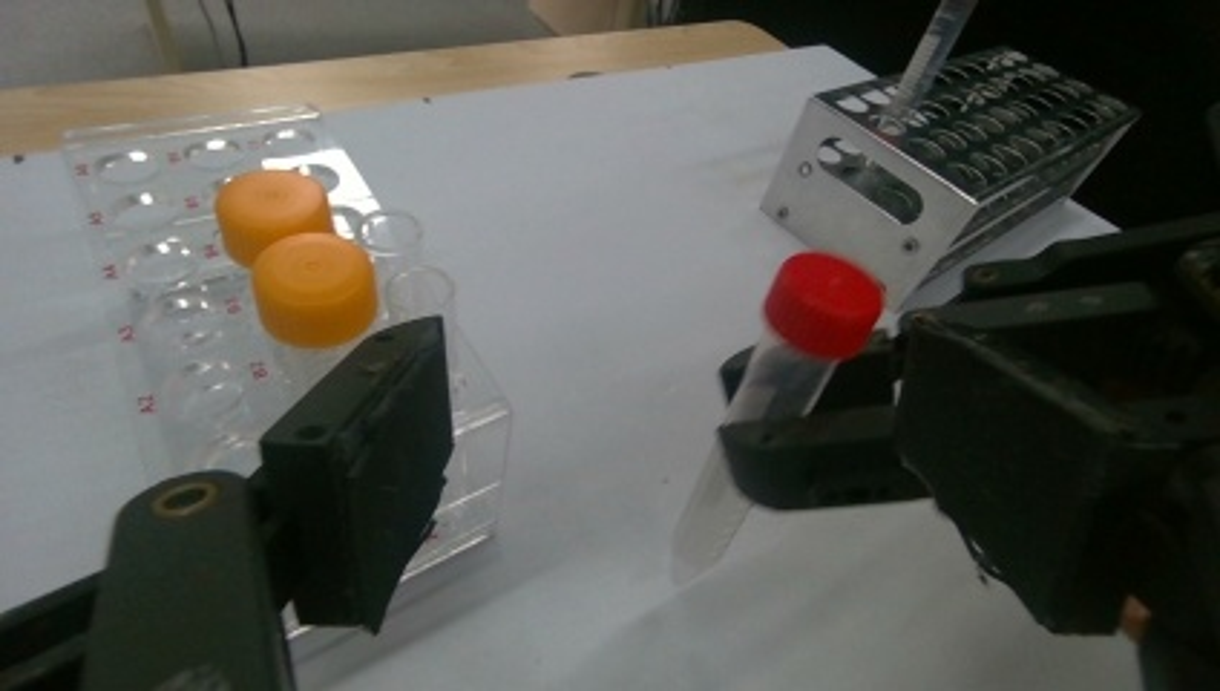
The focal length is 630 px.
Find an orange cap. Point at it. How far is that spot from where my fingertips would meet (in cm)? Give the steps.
Where the fingertips would meet: at (665, 356), depth ≈ 11.2 cm
Orange cap: at (312, 277), depth ≈ 11.2 cm
Ahead = object depth - fingertip depth = 11.2 - 11.2 = 0.0 cm
Right of the fingertips ≈ -6.3 cm
Down from the fingertips ≈ -1.4 cm
Distance = √(ahead² + right² + down²) = √(0.0² + (-6.3)² + (-1.4)²) = 6.5 cm
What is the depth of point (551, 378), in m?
0.262
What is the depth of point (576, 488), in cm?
23.0
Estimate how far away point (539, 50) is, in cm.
50.7
